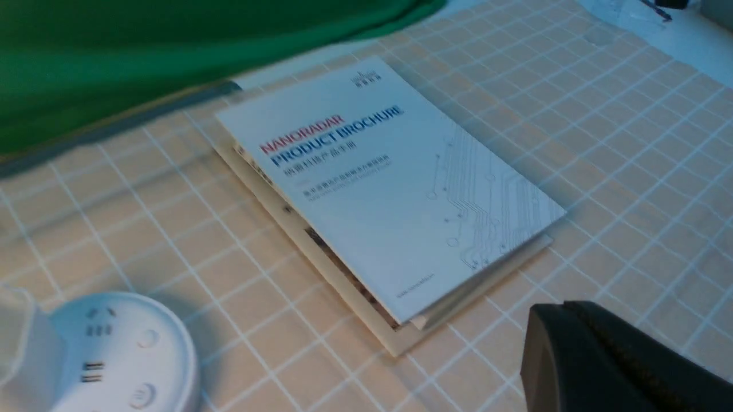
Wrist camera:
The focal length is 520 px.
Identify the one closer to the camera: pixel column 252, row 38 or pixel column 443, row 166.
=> Pixel column 443, row 166.
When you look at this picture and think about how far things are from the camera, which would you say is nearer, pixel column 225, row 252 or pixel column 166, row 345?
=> Pixel column 166, row 345.
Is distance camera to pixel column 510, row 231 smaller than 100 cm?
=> Yes.
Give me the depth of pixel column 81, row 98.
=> 50.4 cm.
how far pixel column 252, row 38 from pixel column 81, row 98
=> 19.3 cm.
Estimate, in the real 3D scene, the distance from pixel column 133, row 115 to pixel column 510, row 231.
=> 40.1 cm.
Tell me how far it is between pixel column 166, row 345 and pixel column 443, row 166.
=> 26.2 cm.
